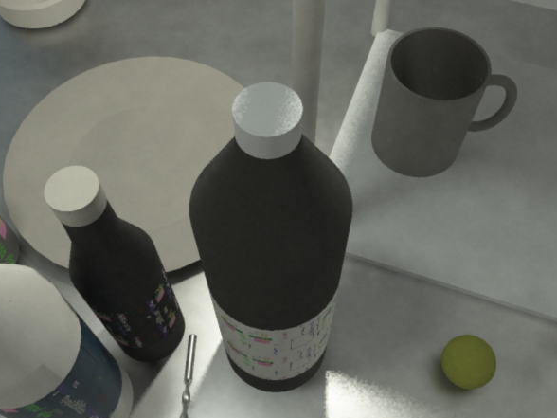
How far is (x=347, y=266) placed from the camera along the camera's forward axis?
0.559 metres

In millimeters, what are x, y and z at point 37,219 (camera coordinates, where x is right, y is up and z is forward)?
(-228, -10, 568)

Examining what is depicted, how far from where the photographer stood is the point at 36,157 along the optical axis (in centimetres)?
60.8

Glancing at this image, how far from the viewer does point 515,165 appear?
606 millimetres

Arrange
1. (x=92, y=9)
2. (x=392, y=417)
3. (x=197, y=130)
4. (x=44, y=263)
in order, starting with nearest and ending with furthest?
1. (x=392, y=417)
2. (x=44, y=263)
3. (x=197, y=130)
4. (x=92, y=9)

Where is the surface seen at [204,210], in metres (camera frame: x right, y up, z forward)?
(-0.038, -0.001, 0.303)

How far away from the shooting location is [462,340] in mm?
484

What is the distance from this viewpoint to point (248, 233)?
0.945 ft

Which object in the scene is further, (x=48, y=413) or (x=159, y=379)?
(x=159, y=379)

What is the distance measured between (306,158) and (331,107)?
389 mm

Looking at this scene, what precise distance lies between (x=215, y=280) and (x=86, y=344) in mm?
109

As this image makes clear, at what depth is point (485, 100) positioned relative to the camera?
64.8 centimetres

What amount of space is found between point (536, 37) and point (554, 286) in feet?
1.057

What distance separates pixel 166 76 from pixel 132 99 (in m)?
0.045

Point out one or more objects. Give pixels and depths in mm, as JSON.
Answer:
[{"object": "plate", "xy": [128, 147], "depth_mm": 625}, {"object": "ball", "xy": [469, 361], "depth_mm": 472}, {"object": "mug", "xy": [426, 123], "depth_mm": 528}, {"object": "bottle", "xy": [116, 267], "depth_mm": 379}]

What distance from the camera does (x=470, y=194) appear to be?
23.17 inches

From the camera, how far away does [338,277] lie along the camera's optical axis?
0.361 m

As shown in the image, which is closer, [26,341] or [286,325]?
[26,341]
